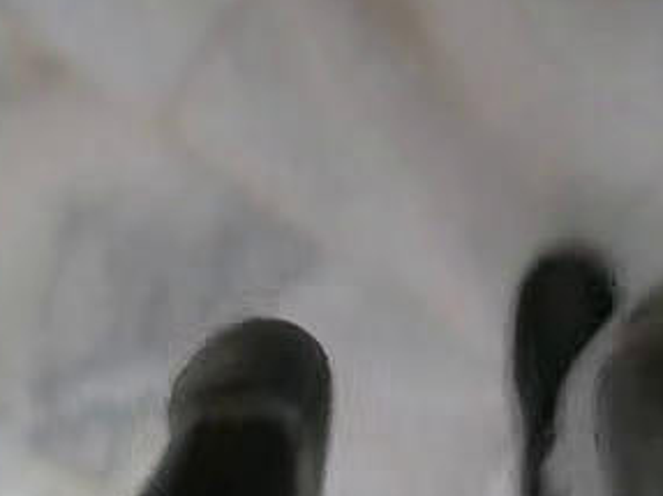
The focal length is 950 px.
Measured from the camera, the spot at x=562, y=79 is fifty-seven centimetres away.
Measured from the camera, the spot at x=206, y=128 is sixty-one centimetres away.
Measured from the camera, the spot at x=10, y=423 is sixty-six centimetres away.
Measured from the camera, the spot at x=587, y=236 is fifty-eight centimetres away.
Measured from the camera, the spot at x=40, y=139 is sixty-three centimetres away.
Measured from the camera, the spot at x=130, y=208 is sixty-two centimetres away.
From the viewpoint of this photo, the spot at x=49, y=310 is sixty-four centimetres away.
